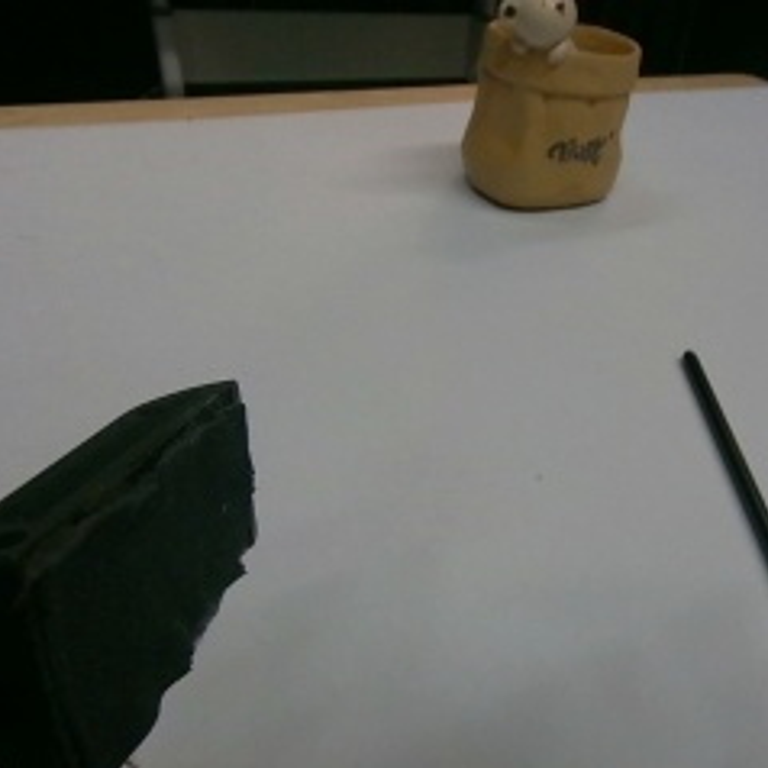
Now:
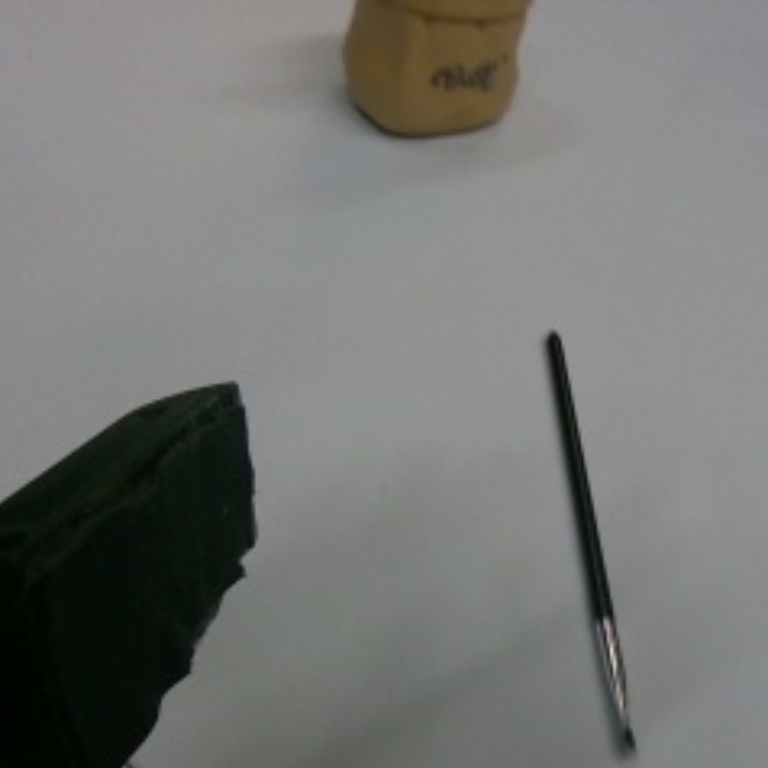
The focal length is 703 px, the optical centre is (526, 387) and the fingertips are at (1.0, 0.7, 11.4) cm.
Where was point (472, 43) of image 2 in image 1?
[584, 119]
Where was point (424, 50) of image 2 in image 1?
[541, 124]
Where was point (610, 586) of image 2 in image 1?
out of view
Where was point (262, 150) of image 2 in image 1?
[393, 219]
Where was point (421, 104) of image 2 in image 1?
[537, 176]
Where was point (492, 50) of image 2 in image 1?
[601, 125]
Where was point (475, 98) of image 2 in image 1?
[586, 171]
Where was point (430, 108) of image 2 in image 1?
[546, 180]
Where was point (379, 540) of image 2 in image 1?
[533, 525]
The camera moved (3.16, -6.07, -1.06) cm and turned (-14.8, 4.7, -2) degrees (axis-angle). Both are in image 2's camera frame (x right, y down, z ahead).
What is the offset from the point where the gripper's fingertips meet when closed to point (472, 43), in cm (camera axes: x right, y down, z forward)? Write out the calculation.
Same point in image 1: (584, 119)
Lens distortion: small
Corrected for the turn = (584, 119) rotated by (14.8, -4.7, 2) degrees = (544, -114)
Parallax in y = -114 - 43 = -157 px
Pixels from centre = -114 - 387 = -501 px
Depth = (focal length × move down - pixels from centre × move ahead) / parallax = (703 × (-6.07) - (-501) × (-1.06)) / (-157) = (-4267.21 - 531.06) / (-157) = -4798.27 / (-157) = 30.6 cm
Right of the camera = (x - centre x) × depth / focal length = (472 - 526) × 30.6 / 703 = -2.4 cm
Down from the camera = (y - centre y) × depth / focal length = (43 - 387) × 30.6 / 703 = -15.0 cm
From the fingertips = (right, down, depth) - fingertips = (-2.4, -15.0, 30.6) - (1.0, 0.7, 11.4) = (-3.4, -15.7, 19.2) cm
Between the fingers? no
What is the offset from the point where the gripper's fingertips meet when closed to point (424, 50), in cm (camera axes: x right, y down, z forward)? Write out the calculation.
Same point in image 1: (541, 124)
Lens distortion: small
Corrected for the turn = (541, 124) rotated by (14.8, -4.7, 2) degrees = (495, -112)
Parallax in y = -112 - 50 = -162 px
Pixels from centre = -112 - 387 = -499 px
Depth = (focal length × move down - pixels from centre × move ahead) / parallax = (703 × (-6.07) - (-499) × (-1.06)) / (-162) = (-4267.21 - 528.94) / (-162) = -4796.15 / (-162) = 29.6 cm
Right of the camera = (x - centre x) × depth / focal length = (424 - 526) × 29.6 / 703 = -4.3 cm
Down from the camera = (y - centre y) × depth / focal length = (50 - 387) × 29.6 / 703 = -14.2 cm
From the fingertips = (right, down, depth) - fingertips = (-4.3, -14.2, 29.6) - (1.0, 0.7, 11.4) = (-5.3, -14.9, 18.2) cm
Between the fingers? no
